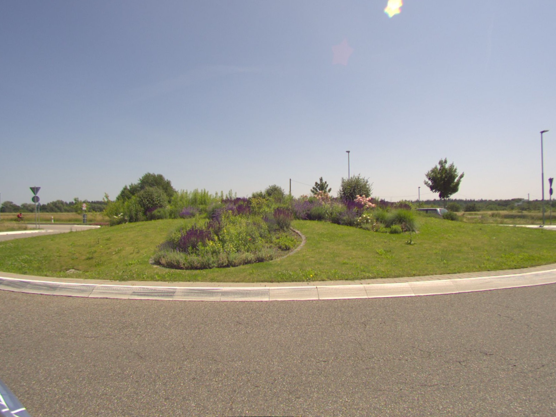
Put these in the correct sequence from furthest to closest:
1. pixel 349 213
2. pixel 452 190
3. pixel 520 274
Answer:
pixel 452 190 → pixel 349 213 → pixel 520 274

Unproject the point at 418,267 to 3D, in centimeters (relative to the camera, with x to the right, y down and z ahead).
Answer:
(275, 113, 691)

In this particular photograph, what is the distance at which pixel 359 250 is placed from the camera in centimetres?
869

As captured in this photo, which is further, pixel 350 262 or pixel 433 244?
pixel 433 244

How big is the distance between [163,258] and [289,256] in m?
2.86

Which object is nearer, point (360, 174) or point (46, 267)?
point (46, 267)

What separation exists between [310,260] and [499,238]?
682 centimetres

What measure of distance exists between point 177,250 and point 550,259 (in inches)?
320

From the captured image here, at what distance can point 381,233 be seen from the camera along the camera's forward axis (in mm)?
11066

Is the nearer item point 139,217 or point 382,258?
point 382,258

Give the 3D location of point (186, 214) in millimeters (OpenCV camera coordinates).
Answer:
(-4324, 274, 16216)

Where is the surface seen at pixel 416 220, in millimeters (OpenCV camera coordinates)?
(4524, 395, 11557)

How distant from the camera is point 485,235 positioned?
1132 centimetres

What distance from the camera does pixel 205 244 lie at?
814 cm

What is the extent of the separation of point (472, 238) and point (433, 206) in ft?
174

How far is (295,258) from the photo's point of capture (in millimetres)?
7971

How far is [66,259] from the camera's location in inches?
377

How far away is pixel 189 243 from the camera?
819cm

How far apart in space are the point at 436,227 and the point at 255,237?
673cm

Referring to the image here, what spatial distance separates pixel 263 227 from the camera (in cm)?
988

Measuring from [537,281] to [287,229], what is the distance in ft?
21.3

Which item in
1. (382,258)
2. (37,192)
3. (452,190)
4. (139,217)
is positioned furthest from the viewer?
(452,190)

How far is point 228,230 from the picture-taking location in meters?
8.85
